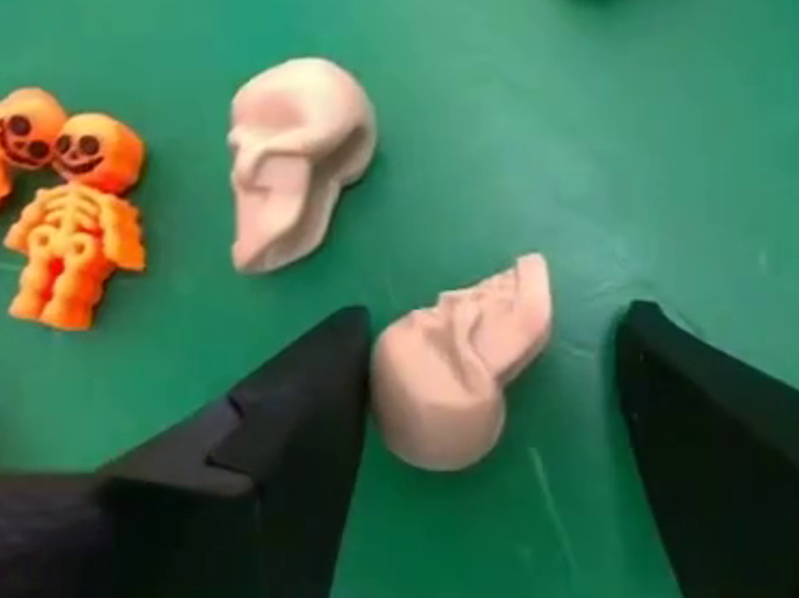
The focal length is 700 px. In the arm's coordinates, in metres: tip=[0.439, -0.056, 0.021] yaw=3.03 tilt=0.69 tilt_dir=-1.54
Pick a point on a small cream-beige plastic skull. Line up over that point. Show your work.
Small cream-beige plastic skull: at (304, 136)
Where the gripper would land: (497, 336)
Gap right in the picture ≈ -0.027 m
Gap up in the picture ≈ 0.026 m
Picture right, in the arm's axes = (cos(yaw), sin(yaw)) = (cos(3.03), sin(3.03)) = (-0.994, 0.111)
Picture up, in the arm's axes = (-sin(yaw), cos(yaw)) = (-0.111, -0.994)
Move = gap right × picture right + gap up × picture up = -0.027 × (-0.994, 0.111) + 0.026 × (-0.111, -0.994) = (0.024, -0.029) m
New position = tip + move = (0.439, -0.056) + (0.024, -0.029) = (0.463, -0.085) m
Distance to move = √(0.024² + (-0.029)²) = 0.038 m
Lined up to begin with (within 0.02 m)? 0.038 ≥ 0.02, so no
